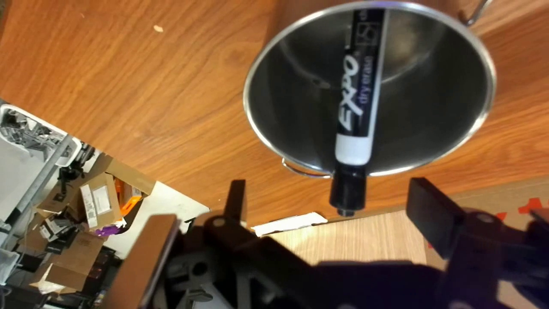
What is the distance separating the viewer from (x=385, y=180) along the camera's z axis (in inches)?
11.32

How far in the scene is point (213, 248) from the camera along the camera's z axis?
10.5 cm

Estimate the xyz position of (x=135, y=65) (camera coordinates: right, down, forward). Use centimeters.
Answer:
(-10.1, -6.5, 22.8)

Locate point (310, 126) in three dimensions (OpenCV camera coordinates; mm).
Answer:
(22, -17, 188)

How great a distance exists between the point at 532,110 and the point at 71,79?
1.085 feet

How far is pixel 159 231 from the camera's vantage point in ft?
0.35

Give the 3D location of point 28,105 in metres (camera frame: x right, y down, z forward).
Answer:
(-0.226, -0.046, 0.291)

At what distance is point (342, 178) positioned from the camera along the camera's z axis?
156 mm

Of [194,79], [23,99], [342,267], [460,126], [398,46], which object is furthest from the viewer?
[23,99]

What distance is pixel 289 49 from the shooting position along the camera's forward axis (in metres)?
0.19

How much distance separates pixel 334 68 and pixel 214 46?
0.256ft

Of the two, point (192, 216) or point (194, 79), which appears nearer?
point (194, 79)

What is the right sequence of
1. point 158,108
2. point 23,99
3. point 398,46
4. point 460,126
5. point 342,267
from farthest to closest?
point 23,99
point 158,108
point 398,46
point 460,126
point 342,267

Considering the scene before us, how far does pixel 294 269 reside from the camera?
0.09 meters

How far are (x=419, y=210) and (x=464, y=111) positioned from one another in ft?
0.15

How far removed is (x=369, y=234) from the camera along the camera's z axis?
1.114 ft

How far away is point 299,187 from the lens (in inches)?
12.93

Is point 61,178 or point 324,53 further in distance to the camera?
point 61,178

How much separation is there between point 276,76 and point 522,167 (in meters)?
0.21

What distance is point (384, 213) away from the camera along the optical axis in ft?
1.10

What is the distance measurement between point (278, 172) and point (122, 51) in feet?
0.56

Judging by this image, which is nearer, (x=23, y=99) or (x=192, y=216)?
(x=23, y=99)

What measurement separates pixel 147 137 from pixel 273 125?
18.1 centimetres
